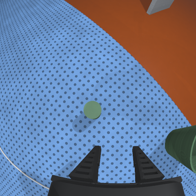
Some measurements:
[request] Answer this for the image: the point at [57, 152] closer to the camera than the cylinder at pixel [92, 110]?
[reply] no
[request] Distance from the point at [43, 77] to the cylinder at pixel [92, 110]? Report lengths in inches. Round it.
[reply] About 5 inches, straight-line.
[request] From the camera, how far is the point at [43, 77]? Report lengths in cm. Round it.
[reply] I'd estimate 22 centimeters.
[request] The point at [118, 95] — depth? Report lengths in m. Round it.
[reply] 0.21 meters or so.
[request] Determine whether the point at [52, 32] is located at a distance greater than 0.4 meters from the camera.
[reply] no
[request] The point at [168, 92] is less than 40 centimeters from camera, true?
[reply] no
